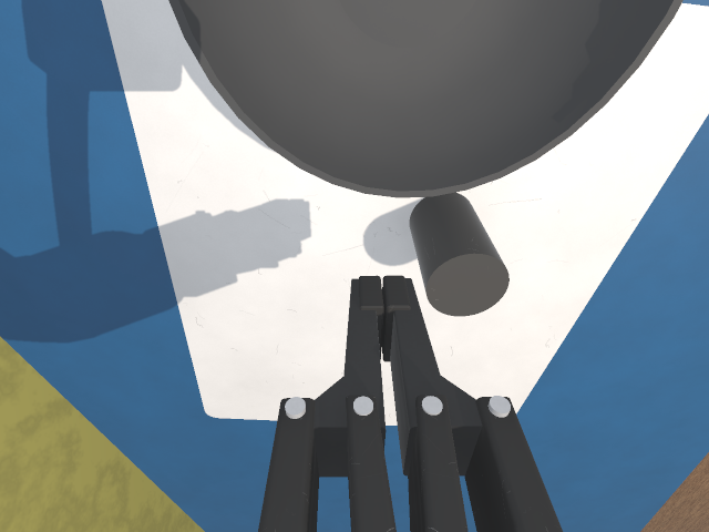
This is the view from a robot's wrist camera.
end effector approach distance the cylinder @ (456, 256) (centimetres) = 3.4
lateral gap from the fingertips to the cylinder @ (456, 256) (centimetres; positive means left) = -3.5
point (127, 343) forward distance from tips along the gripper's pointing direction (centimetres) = 9.8
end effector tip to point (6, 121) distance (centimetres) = 20.6
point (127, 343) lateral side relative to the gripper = left
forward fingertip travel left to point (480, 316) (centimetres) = 9.7
